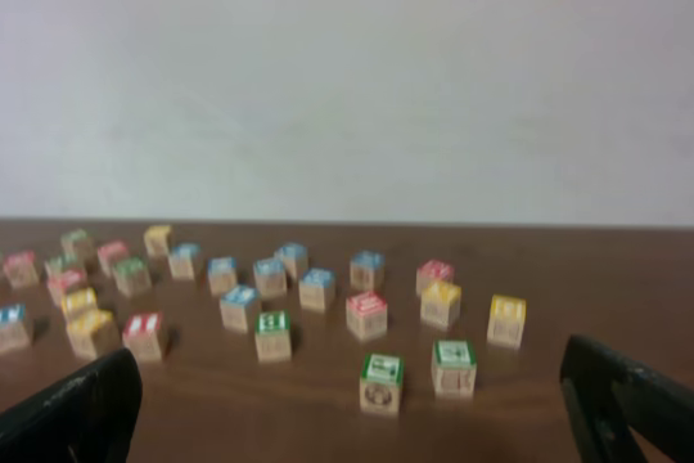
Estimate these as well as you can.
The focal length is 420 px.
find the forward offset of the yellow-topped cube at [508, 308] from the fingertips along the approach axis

25.0 cm.

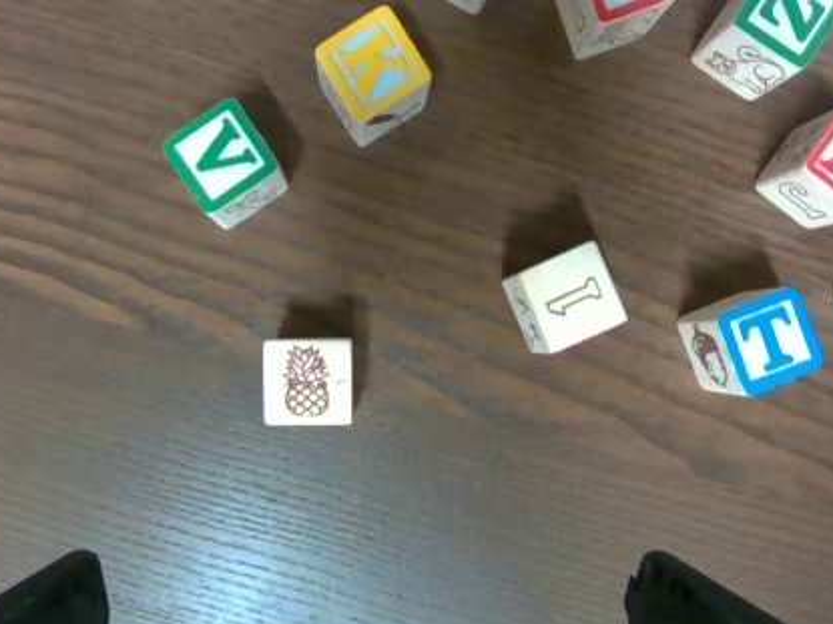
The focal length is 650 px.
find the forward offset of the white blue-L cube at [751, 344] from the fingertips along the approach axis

13.3 cm.

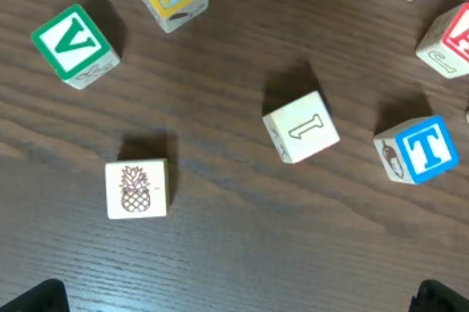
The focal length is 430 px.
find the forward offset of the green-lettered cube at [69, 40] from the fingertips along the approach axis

15.1 cm.

